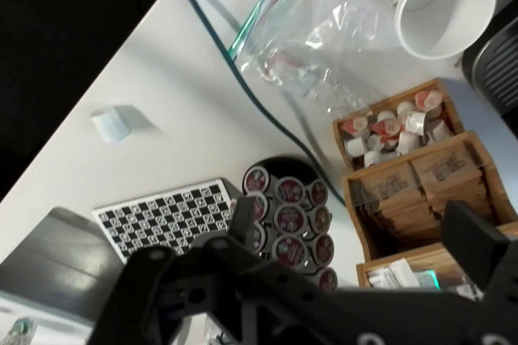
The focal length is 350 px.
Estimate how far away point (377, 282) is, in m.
0.36
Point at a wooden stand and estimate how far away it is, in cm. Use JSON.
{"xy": [500, 191], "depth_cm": 38.2}
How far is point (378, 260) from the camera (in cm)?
36.4
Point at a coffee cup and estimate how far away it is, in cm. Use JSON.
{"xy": [444, 28], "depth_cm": 38.9}
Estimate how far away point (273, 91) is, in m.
0.53
